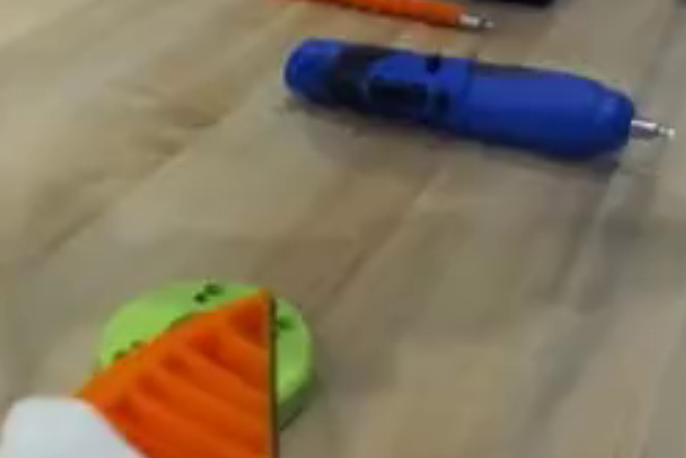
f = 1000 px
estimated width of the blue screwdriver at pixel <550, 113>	4.4 cm
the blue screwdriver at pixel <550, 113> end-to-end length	23.8 cm
